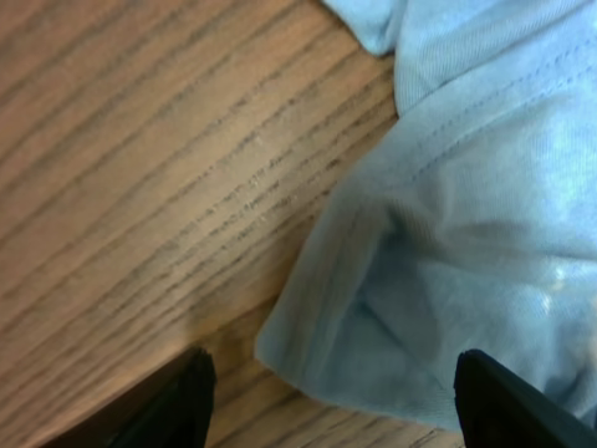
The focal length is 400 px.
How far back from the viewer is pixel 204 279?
0.384ft

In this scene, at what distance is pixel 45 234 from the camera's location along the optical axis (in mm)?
119

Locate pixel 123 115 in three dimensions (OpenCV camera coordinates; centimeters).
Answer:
(-4.9, -3.1, 11.7)

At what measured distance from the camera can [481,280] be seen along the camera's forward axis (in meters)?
0.106

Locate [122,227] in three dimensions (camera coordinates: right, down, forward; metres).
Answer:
(-0.049, 0.001, 0.118)

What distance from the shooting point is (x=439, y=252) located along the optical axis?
10.8 cm

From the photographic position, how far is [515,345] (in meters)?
0.106

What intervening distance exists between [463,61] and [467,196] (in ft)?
0.122

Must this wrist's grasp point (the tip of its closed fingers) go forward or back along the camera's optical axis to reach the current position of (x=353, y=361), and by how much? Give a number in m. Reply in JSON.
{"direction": "forward", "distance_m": 0.018}

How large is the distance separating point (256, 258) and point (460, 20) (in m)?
0.088

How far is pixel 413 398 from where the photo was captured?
4.36 inches

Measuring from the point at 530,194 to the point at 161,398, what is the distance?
0.100 meters

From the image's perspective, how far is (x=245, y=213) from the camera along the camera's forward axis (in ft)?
0.380

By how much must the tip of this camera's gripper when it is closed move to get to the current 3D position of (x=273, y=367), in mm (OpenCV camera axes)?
(-15, 6, 21)

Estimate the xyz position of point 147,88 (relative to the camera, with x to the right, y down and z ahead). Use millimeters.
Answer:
(-42, -38, 116)

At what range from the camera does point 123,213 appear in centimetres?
11.8

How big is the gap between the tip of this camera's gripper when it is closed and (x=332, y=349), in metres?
0.018

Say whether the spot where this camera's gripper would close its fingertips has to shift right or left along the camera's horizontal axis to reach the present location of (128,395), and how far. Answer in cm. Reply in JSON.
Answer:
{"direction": "left", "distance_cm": 3.7}

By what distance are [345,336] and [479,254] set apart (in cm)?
4.4

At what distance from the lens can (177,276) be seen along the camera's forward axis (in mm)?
118

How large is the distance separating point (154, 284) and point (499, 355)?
3.87 inches

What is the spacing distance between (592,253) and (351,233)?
0.222ft
